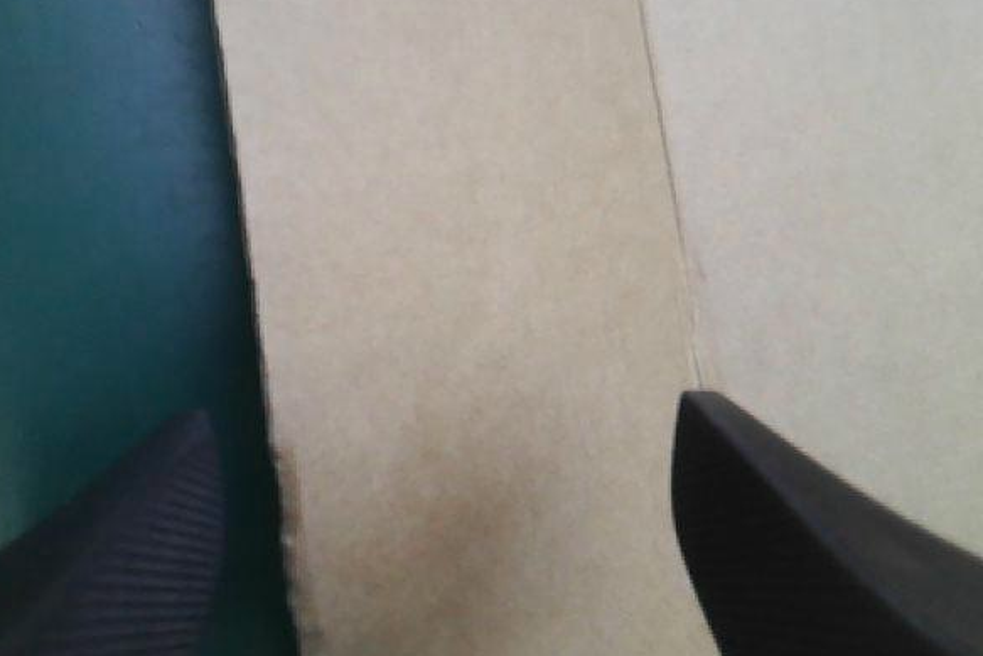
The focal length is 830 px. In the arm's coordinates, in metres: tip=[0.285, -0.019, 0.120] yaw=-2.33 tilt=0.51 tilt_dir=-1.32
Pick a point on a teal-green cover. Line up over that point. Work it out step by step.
Teal-green cover: at (58, 218)
Spot straight below the gripper: (383, 421)
Error right in the picture ~ -0.056 m
Error up in the picture ~ 0.039 m
Picture right, in the arm's axes = (cos(yaw), sin(yaw)) = (cos(-2.33), sin(-2.33)) = (-0.688, -0.725)
Picture up, in the arm's axes = (-sin(yaw), cos(yaw)) = (0.725, -0.688)
Move = error right * picture right + error up * picture up = -0.056 * (-0.688, -0.725) + 0.039 * (0.725, -0.688) = (0.067, 0.014) m
Goal = tip + move = (0.285, -0.019) + (0.067, 0.014) = (0.352, -0.005) m
Length of the move = sqrt(0.067**2 + 0.014**2) = 0.068 m
Lined up before the move (within 0.02 m)? 0.068 >= 0.02, so no
